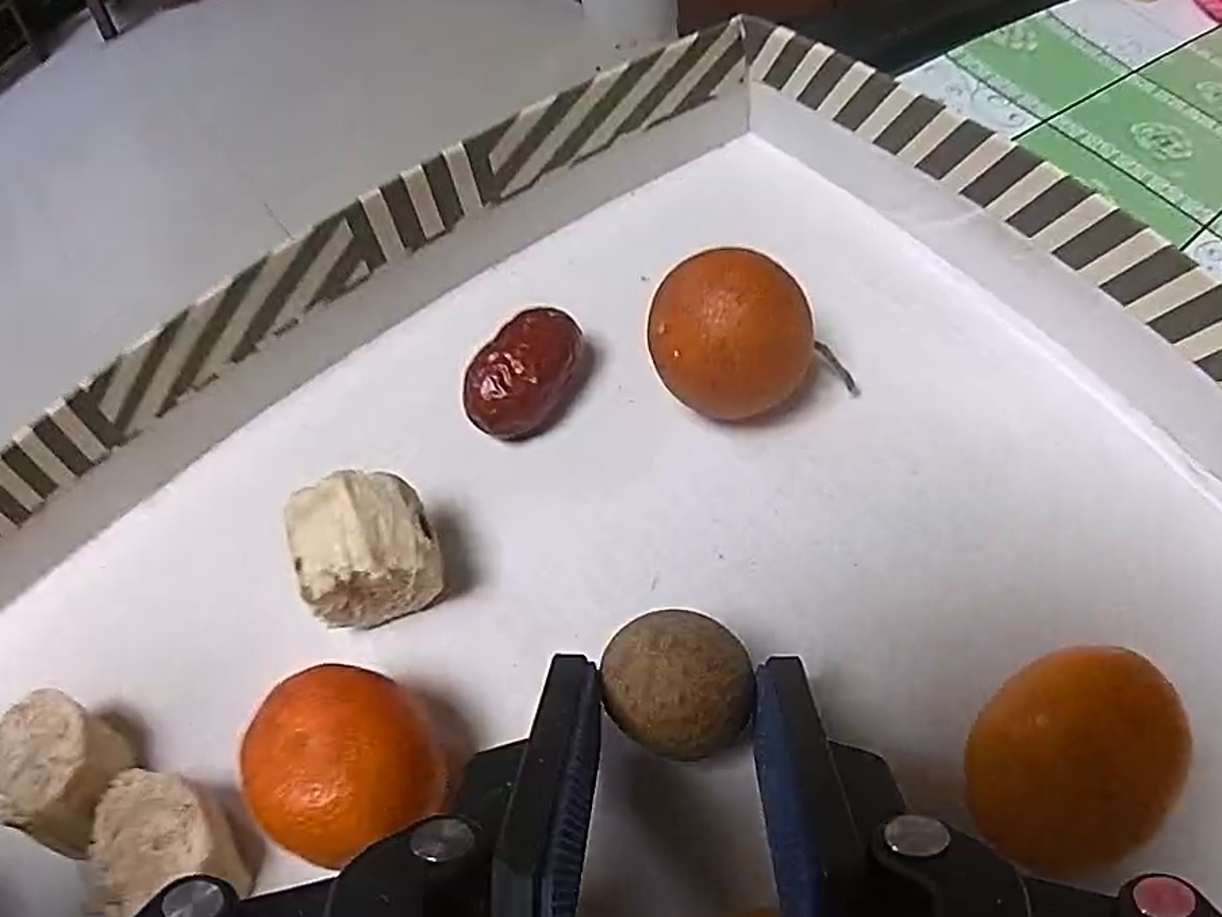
So how far away from us is the red date located at (x=523, y=375) in this picture? I need it in inches.
Approx. 6.1 inches
What is the true 3D distance from the round brown ball located at (x=673, y=668) to the red date located at (x=523, y=375)? I need it in inches.
Approx. 2.6 inches
I'm curious how wide the red date located at (x=523, y=375) is. I need it in inches.
Approx. 0.8 inches
Let me know the length of the red date located at (x=523, y=375). I need it in inches.
Approx. 1.1 inches
How far back from the lens is the round brown ball located at (x=673, y=668)? I need it in inches.
Approx. 4.5 inches
